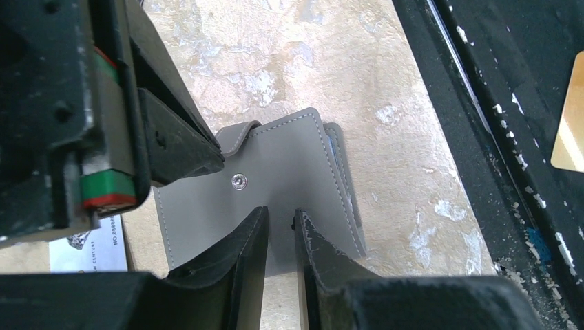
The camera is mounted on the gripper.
[request] Estimate depth: point [40, 144].
[A] 7.3 cm [B] 1.7 cm [C] 4.5 cm [D] 2.7 cm
[reply] C
[request] Point [248, 289] is how far from the camera?
[A] 16.8 cm [B] 7.9 cm
[reply] B
[request] I'm trying to figure out if point [158, 245] or point [525, 64] is closer to the camera. Which?
[A] point [525, 64] [B] point [158, 245]
[reply] A
